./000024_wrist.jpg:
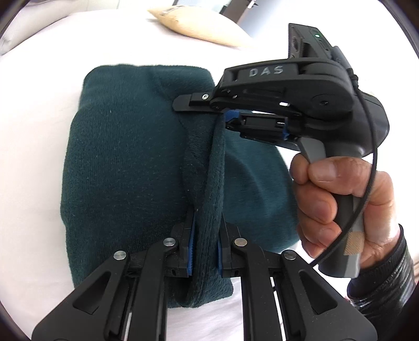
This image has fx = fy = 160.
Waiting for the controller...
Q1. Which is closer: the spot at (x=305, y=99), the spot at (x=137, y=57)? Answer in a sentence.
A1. Looking at the spot at (x=305, y=99) and the spot at (x=137, y=57), what sits nearer the lens is the spot at (x=305, y=99).

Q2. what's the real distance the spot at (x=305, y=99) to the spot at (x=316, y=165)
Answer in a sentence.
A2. The straight-line distance between the spot at (x=305, y=99) and the spot at (x=316, y=165) is 3.9 centimeters.

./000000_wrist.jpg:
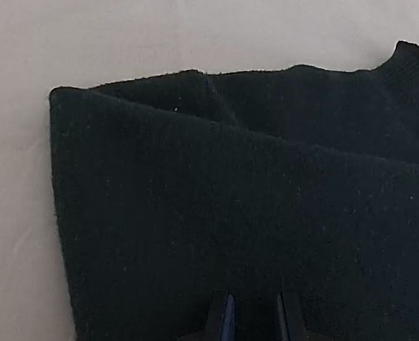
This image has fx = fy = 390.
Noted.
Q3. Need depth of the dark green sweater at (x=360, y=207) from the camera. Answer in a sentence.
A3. The dark green sweater at (x=360, y=207) lies at roughly 16.7 centimeters from the camera.

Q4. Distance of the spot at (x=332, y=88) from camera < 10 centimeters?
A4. Nope.

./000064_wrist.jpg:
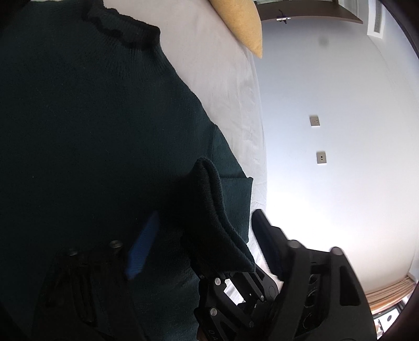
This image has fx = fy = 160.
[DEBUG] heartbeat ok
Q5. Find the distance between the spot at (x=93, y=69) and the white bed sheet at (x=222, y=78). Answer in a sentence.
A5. A string stretched from the spot at (x=93, y=69) to the white bed sheet at (x=222, y=78) would measure 38.6 centimeters.

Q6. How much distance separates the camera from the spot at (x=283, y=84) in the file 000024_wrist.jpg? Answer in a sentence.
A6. Relative to the camera, the spot at (x=283, y=84) in the file 000024_wrist.jpg sits at a depth of 6.4 centimeters.

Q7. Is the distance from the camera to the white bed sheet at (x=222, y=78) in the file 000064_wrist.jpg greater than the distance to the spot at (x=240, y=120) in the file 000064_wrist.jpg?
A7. Nope.

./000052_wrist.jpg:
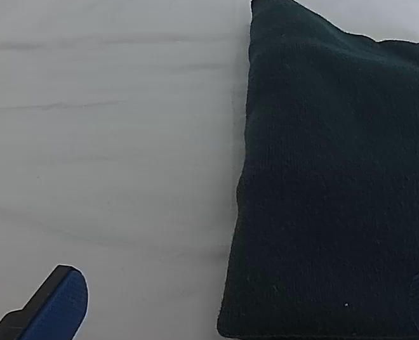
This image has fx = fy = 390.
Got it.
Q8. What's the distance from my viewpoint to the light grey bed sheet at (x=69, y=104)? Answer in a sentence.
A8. As far as I can tell, the light grey bed sheet at (x=69, y=104) is 33.2 centimeters from the camera.

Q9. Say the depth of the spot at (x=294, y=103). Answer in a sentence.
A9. Measured from the camera, the spot at (x=294, y=103) is 22.2 centimeters away.

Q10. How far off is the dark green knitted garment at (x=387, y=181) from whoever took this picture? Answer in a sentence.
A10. The distance from the camera to the dark green knitted garment at (x=387, y=181) is 18.7 centimeters.

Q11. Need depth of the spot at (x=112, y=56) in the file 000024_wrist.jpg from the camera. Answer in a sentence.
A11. Seen from the camera, the spot at (x=112, y=56) in the file 000024_wrist.jpg lies at a depth of 28.9 centimeters.

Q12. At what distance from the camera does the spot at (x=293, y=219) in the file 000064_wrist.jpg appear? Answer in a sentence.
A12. The spot at (x=293, y=219) in the file 000064_wrist.jpg has a depth from the camera of 145.3 centimeters.

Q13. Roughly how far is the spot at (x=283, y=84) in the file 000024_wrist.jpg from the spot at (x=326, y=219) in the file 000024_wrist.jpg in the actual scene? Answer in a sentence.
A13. The spot at (x=326, y=219) in the file 000024_wrist.jpg lies at a distance from the spot at (x=283, y=84) in the file 000024_wrist.jpg of about 7.9 centimeters.

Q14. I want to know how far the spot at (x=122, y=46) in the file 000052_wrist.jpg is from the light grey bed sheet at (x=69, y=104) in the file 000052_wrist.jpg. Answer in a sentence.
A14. Measured point to point, the spot at (x=122, y=46) in the file 000052_wrist.jpg and the light grey bed sheet at (x=69, y=104) in the file 000052_wrist.jpg are 9.0 centimeters apart.

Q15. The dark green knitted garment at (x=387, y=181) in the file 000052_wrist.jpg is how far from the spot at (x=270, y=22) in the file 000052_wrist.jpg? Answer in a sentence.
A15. The segment joining the spot at (x=270, y=22) in the file 000052_wrist.jpg and the dark green knitted garment at (x=387, y=181) in the file 000052_wrist.jpg has a length of 16.8 centimeters.

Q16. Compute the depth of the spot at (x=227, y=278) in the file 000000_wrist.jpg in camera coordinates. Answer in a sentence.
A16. The scene depth at the spot at (x=227, y=278) in the file 000000_wrist.jpg is 14.1 centimeters.

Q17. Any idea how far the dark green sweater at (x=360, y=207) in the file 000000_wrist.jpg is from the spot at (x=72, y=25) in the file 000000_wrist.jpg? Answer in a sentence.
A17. The direct distance between the dark green sweater at (x=360, y=207) in the file 000000_wrist.jpg and the spot at (x=72, y=25) in the file 000000_wrist.jpg works out to 20.2 centimeters.

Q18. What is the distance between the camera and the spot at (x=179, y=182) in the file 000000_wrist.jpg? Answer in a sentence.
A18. The z-distance from the camera to the spot at (x=179, y=182) in the file 000000_wrist.jpg is 15.6 centimeters.

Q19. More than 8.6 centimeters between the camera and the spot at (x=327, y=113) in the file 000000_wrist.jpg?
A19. Yep.

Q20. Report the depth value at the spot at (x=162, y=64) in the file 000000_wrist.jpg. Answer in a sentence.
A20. The depth of the spot at (x=162, y=64) in the file 000000_wrist.jpg is 22.0 centimeters.

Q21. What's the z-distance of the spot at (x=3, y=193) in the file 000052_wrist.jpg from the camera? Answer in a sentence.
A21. The depth of the spot at (x=3, y=193) in the file 000052_wrist.jpg is 27.5 centimeters.

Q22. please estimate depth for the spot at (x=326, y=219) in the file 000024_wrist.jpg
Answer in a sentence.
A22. Measured from the camera, the spot at (x=326, y=219) in the file 000024_wrist.jpg is 7.3 centimeters away.

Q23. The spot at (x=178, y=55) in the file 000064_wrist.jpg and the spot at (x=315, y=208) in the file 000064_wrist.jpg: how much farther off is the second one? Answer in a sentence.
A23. Compared with the spot at (x=178, y=55) in the file 000064_wrist.jpg, the spot at (x=315, y=208) in the file 000064_wrist.jpg is farther from the lens by 106.2 centimeters.

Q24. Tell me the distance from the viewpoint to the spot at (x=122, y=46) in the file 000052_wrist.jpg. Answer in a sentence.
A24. The camera sees the spot at (x=122, y=46) in the file 000052_wrist.jpg at a depth of 38.0 centimeters.

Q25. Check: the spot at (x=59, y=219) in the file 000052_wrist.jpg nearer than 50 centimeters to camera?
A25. Yep.

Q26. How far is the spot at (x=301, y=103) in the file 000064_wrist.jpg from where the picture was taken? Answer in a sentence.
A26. The spot at (x=301, y=103) in the file 000064_wrist.jpg appears at a camera distance of 137.6 centimeters.

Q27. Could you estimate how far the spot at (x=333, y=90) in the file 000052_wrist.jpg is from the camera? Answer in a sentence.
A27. The distance between the lens and the spot at (x=333, y=90) in the file 000052_wrist.jpg is 22.6 centimeters.

